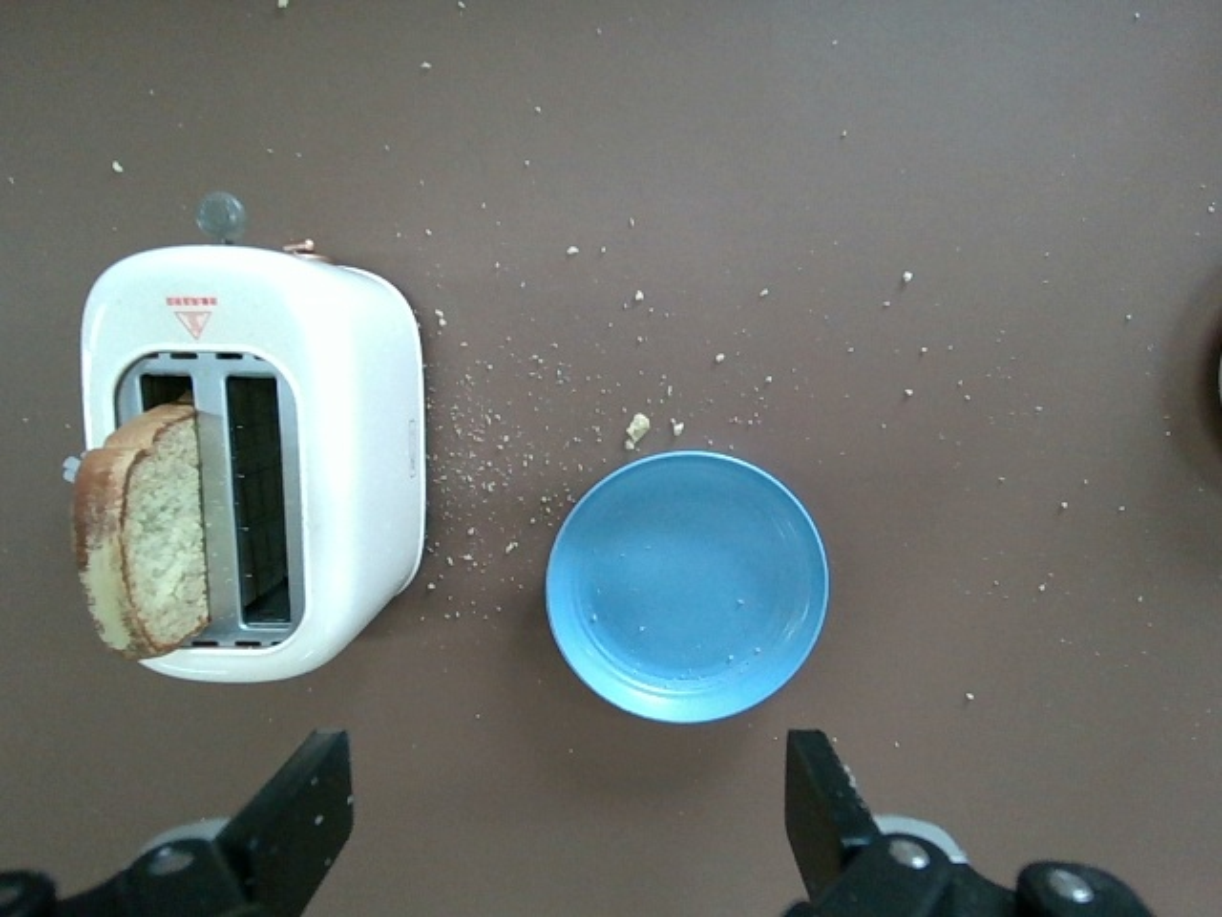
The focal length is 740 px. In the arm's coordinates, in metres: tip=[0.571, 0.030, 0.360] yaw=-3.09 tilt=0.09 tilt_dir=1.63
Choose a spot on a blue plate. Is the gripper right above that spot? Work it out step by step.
Blue plate: pixel (690, 564)
Where the gripper would land: (602, 460)
Gap right in the picture ≈ 0.061 m
Gap up in the picture ≈ -0.076 m
Picture right, in the arm's axes = (cos(yaw), sin(yaw)) = (cos(-3.09), sin(-3.09)) = (-0.999, -0.052)
Picture up, in the arm's axes = (-sin(yaw), cos(yaw)) = (0.052, -0.999)
Move = gap right * picture right + gap up * picture up = 0.061 * (-0.999, -0.052) + (-0.076) * (0.052, -0.999) = (-0.065, 0.073) m
Goal = tip + move = (0.571, 0.030) + (-0.065, 0.073) = (0.506, 0.103) m
Length of the move = sqrt((-0.065)^2 + 0.073^2) = 0.098 m
Lined up (within 0.02 m)? 0.098 >= 0.02, so no
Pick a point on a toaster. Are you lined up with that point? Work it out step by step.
Toaster: pixel (294, 352)
Where the gripper would land: (602, 460)
Gap right in the picture ≈ -0.143 m
Gap up in the picture ≈ 0.084 m
Picture right, in the arm's axes = (cos(yaw), sin(yaw)) = (cos(-3.09), sin(-3.09)) = (-0.999, -0.052)
Picture up, in the arm's axes = (-sin(yaw), cos(yaw)) = (0.052, -0.999)
Move = gap right * picture right + gap up * picture up = -0.143 * (-0.999, -0.052) + 0.084 * (0.052, -0.999) = (0.147, -0.076) m
Goal = tip + move = (0.571, 0.030) + (0.147, -0.076) = (0.718, -0.046) m
Length of the move = sqrt(0.147^2 + (-0.076)^2) = 0.165 m
Lined up (within 0.02 m)? 0.165 >= 0.02, so no
